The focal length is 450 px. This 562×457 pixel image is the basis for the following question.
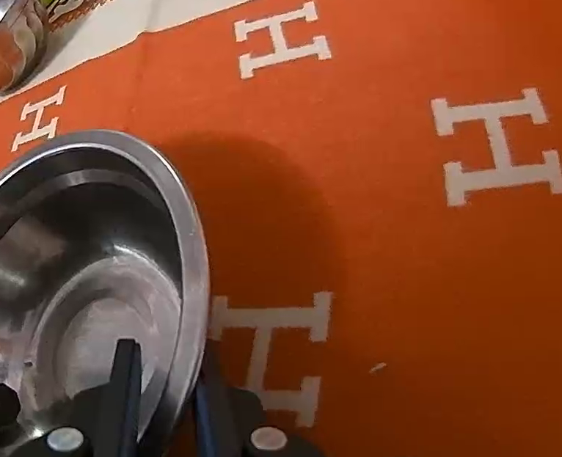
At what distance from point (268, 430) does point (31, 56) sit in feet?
1.060

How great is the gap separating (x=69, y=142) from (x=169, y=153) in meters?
0.055

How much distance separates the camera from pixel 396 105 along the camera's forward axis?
0.172 metres

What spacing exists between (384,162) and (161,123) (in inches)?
4.52

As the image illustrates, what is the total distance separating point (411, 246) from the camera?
0.148 metres

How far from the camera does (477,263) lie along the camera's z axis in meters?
0.137

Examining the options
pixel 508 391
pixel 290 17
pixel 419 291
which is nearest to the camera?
pixel 508 391

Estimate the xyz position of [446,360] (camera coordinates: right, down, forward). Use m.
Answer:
(0.053, 0.039, 0.129)

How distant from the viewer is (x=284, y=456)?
0.077 metres

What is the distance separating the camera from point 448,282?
138 millimetres

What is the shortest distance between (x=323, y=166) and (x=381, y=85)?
0.146ft

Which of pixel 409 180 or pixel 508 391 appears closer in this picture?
pixel 508 391

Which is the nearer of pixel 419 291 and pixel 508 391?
pixel 508 391

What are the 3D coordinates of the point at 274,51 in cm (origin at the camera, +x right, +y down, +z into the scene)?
(0.0, -8.5, 20.8)

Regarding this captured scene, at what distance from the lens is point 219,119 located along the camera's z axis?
7.96 inches

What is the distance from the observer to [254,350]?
15.2cm

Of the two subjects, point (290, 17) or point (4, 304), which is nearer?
point (4, 304)

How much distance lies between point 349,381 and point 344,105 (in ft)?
0.351

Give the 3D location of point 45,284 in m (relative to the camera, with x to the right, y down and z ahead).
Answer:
(-0.107, 0.026, 0.184)

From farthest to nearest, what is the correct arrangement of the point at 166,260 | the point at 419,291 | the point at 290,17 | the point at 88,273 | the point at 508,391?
the point at 290,17 → the point at 88,273 → the point at 166,260 → the point at 419,291 → the point at 508,391

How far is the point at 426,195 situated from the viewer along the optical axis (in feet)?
0.501

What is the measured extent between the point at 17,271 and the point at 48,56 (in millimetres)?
206

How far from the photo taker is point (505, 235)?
137 millimetres
